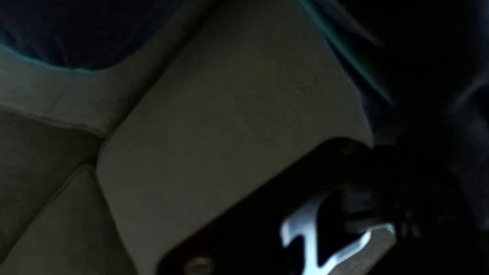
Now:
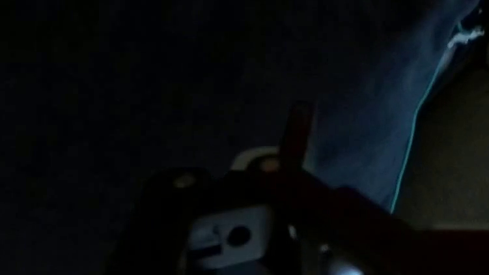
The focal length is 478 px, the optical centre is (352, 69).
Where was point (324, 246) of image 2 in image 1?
on the gripper
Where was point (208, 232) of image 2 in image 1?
on the gripper
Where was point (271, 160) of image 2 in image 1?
on the gripper
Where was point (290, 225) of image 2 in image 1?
on the gripper
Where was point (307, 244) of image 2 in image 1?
on the gripper
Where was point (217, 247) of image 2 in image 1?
on the gripper
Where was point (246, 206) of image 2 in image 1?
on the gripper
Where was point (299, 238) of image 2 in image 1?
on the gripper
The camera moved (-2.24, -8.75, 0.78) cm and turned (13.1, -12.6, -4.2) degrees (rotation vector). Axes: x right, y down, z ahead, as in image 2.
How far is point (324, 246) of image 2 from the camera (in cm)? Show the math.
Match in image 1: it moves with the camera, so can't triangulate
Depth ≈ 9.1 cm
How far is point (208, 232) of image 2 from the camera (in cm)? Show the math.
Match in image 1: it moves with the camera, so can't triangulate
Depth ≈ 11.0 cm
